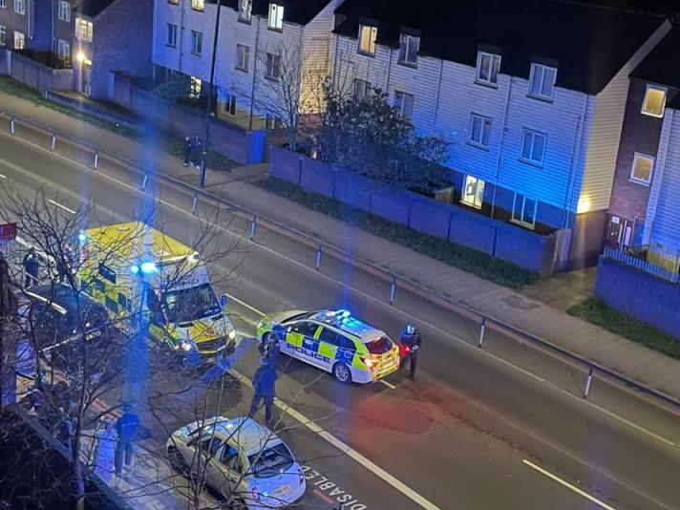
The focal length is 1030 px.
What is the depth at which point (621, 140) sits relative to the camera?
117 feet

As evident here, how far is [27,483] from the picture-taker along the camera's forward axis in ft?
60.1

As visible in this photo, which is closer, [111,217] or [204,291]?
[204,291]

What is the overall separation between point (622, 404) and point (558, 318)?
5664 mm

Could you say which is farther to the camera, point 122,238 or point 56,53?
point 56,53

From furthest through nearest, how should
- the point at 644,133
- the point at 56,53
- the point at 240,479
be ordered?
the point at 56,53, the point at 644,133, the point at 240,479

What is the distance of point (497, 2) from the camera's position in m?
40.1

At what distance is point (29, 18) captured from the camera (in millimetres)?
60361

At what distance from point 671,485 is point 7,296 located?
46.0 feet

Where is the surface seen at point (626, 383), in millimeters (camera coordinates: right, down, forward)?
(7424, 3323, 26501)

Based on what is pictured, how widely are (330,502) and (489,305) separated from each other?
12.6m

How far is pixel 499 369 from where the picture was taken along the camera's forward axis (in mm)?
26558

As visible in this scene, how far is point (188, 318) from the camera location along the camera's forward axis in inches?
946

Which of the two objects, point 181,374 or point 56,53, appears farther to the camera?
point 56,53

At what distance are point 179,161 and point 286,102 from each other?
5.27 metres

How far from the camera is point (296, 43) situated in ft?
152

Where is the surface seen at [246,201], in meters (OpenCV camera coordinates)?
(-3.58, -2.07, 39.41)

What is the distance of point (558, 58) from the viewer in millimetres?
35759

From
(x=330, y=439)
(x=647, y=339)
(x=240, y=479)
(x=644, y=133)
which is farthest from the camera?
(x=644, y=133)

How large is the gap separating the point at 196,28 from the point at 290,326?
30.4 m

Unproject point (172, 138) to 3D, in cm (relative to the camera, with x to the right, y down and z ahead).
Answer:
(-779, -544, 4767)

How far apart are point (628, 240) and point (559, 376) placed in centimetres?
1101

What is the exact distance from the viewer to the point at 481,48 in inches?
1500
